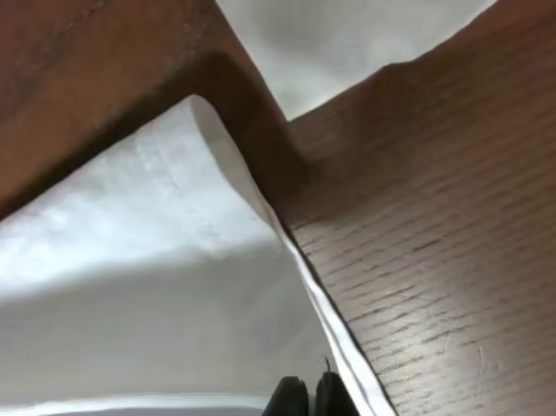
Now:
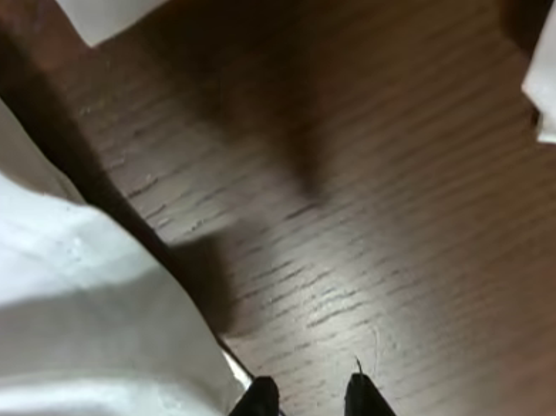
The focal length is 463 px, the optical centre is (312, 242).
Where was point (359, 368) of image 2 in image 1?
[463, 383]
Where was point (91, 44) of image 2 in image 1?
[289, 119]
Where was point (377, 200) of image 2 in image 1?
[490, 239]
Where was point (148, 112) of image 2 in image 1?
[319, 166]
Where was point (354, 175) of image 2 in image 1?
[472, 218]
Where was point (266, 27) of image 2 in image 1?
[414, 108]
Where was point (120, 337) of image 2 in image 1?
[273, 337]
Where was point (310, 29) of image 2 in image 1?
[447, 108]
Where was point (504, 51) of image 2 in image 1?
out of view
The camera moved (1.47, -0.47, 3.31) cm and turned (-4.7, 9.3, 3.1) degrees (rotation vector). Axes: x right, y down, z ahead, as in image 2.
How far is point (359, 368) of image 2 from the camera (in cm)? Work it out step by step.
Same point in image 1: (463, 383)
Lens distortion: small
Corrected for the turn = (463, 383) rotated by (4.7, -9.3, -3.1) degrees = (387, 332)
Disparity in y = 332 - 368 = -36 px
Pixels from centre = 332 - 242 = 90 px
Depth = (focal length * move down - pixels from centre * move ahead) / disparity = (463 * (-0.47) - 90 * 3.31) / (-36) = (-217.61 - 297.9) / (-36) = -515.51 / (-36) = 14.3 cm
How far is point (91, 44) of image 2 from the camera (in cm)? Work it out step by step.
Same point in image 1: (289, 119)
Lens distortion: small
Corrected for the turn = (289, 119) rotated by (4.7, -9.3, -3.1) degrees = (203, 77)
Disparity in x = 203 - 91 = 112 px
Pixels from centre = 203 - 312 = -109 px
Depth = (focal length * move right - pixels from centre * move ahead) / disparity = (463 * 1.47 - (-109) * 3.31) / 112 = (680.61 - (-360.79)) / 112 = 1041.4 / 112 = 9.3 cm
